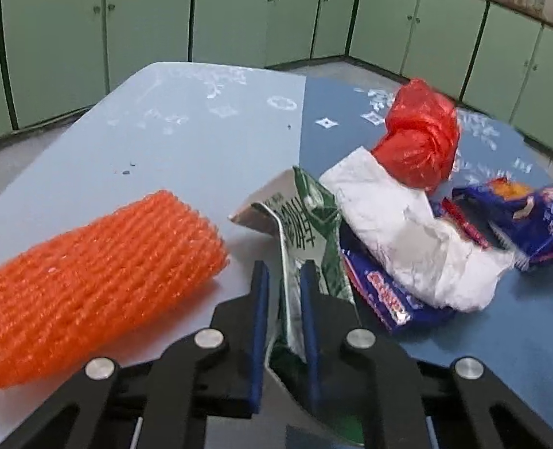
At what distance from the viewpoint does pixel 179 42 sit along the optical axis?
142.7 cm

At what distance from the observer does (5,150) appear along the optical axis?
109.3 centimetres

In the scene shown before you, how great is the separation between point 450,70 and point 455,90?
5.19 inches

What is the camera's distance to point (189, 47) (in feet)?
4.86

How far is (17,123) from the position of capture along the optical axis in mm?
1083

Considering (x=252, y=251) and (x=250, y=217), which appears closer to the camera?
(x=250, y=217)

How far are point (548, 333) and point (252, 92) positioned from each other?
371 mm

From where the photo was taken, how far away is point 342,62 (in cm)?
238.5

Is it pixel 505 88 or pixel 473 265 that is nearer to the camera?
pixel 473 265

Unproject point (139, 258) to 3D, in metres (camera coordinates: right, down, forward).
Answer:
(-0.059, 0.016, 0.143)

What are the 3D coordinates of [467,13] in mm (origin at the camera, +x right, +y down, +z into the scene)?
(1179, -1262, 1632)

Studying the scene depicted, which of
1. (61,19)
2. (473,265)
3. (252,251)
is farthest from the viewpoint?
(61,19)

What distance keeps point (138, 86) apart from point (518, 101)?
2.16 meters

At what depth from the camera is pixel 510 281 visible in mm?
201

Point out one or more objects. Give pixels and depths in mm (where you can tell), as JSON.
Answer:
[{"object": "white bag", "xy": [408, 235], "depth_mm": 181}, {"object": "orange net", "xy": [87, 287]}, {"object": "counter", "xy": [179, 155], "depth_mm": 271}, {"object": "green carton", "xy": [299, 224], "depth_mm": 153}, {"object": "red bag", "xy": [420, 144], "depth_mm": 233}]

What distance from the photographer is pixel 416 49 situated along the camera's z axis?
1995 millimetres

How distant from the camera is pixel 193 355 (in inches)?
2.94

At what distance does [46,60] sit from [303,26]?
1.50 meters
